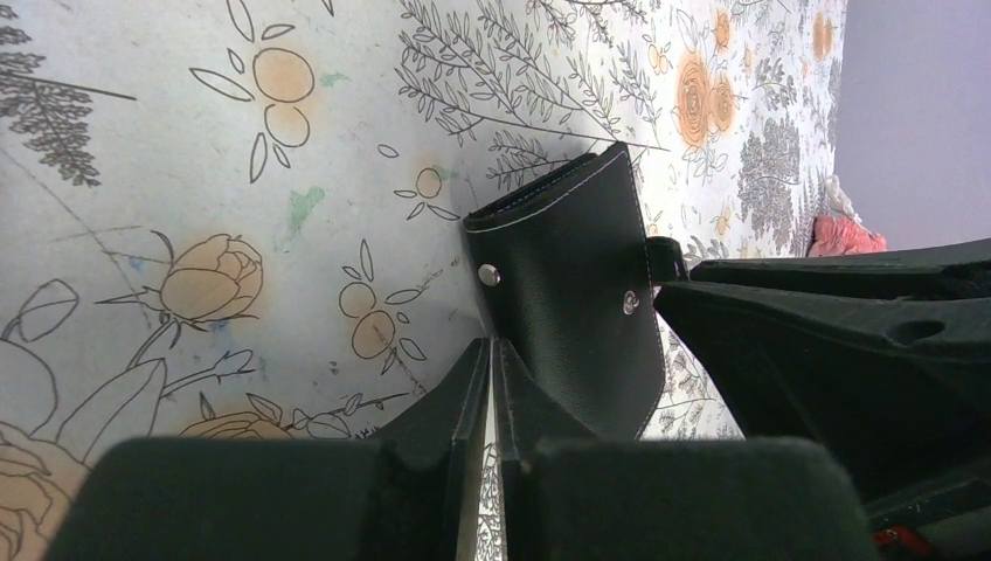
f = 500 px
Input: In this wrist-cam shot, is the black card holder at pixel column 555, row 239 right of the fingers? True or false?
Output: True.
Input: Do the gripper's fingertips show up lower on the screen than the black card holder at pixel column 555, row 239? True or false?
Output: True.
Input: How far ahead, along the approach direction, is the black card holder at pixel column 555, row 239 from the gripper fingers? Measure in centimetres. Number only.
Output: 2.2
